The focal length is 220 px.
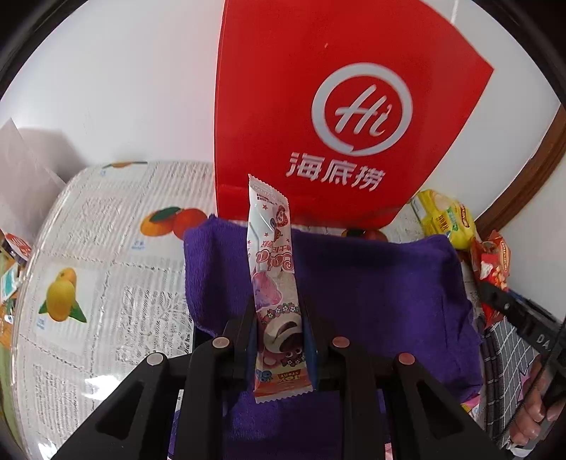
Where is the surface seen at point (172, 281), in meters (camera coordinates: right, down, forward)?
(-0.104, 0.034, 0.192)

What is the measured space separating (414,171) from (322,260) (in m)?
0.138

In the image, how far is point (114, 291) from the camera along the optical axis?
169 millimetres

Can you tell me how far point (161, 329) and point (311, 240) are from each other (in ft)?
0.539

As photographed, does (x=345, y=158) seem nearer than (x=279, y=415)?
No

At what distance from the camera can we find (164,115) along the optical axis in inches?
8.82

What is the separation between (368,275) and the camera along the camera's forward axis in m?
0.232

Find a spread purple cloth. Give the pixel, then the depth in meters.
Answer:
(371,283), 0.229 meters

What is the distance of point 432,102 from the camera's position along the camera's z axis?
0.377 ft

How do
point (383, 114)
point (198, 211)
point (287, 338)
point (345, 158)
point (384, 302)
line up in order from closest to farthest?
1. point (287, 338)
2. point (383, 114)
3. point (345, 158)
4. point (384, 302)
5. point (198, 211)

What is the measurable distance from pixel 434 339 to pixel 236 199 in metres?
0.292

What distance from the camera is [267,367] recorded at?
92 millimetres

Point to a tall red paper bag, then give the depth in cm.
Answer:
[318,106], 13.3 cm

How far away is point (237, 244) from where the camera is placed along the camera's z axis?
19.6 cm

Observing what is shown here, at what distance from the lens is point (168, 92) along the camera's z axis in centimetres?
19.6

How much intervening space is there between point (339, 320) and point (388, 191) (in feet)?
0.474

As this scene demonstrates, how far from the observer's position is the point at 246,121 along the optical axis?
145mm

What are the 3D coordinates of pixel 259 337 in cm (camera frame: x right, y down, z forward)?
(-0.9, 4.2, 9.5)

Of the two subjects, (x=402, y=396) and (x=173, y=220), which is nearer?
(x=402, y=396)

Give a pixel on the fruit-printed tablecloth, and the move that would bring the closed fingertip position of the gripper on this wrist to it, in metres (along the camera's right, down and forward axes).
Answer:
(106,248), offset (-0.195, -0.032, 0.060)
